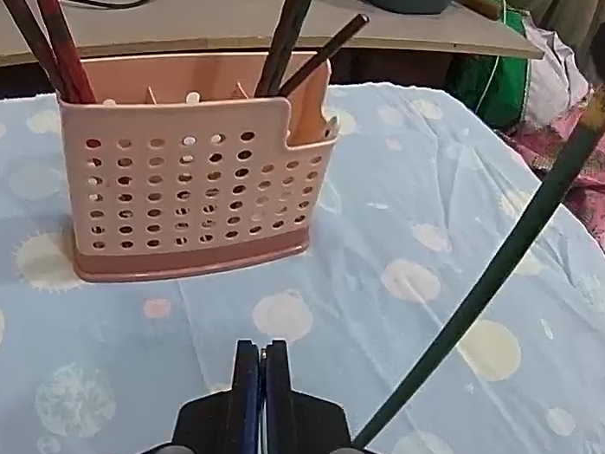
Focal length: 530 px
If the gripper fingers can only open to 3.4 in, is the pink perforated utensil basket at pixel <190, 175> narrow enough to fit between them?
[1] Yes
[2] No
[2] No
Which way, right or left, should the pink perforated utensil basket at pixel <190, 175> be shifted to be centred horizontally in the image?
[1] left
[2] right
[2] right
